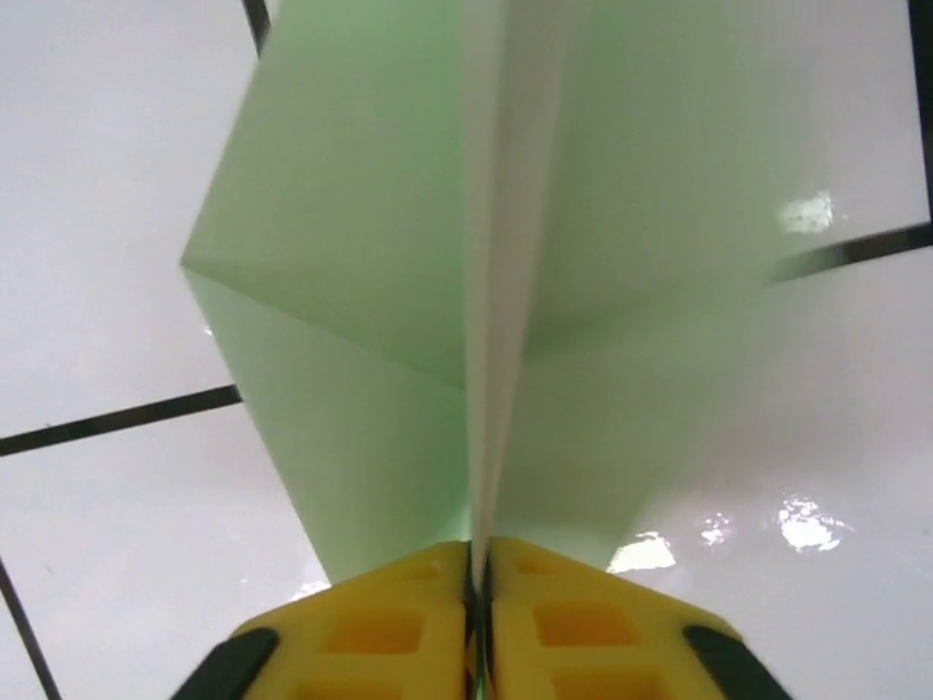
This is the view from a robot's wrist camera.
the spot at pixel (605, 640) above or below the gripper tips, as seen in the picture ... Below.
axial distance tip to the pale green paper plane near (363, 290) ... 3.2 centimetres.
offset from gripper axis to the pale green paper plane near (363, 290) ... Left 2.1 centimetres, up 3.6 centimetres.
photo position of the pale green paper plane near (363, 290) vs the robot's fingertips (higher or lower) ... Higher.
